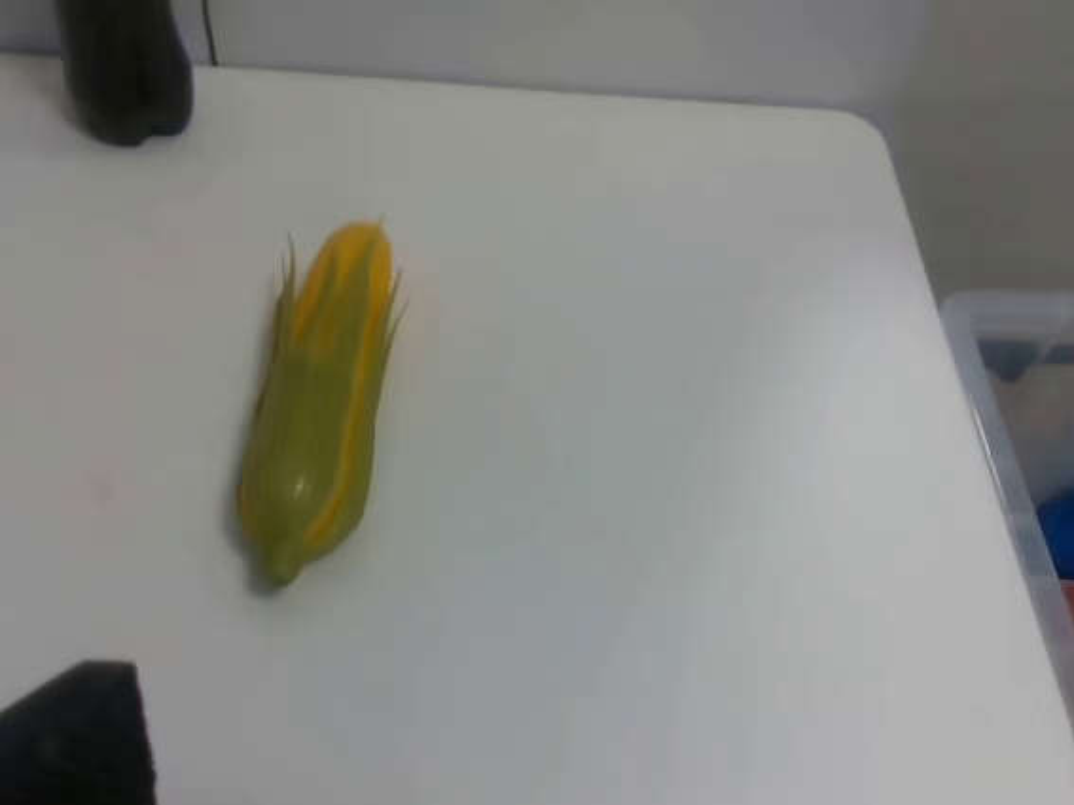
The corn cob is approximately 1.9 in in width.
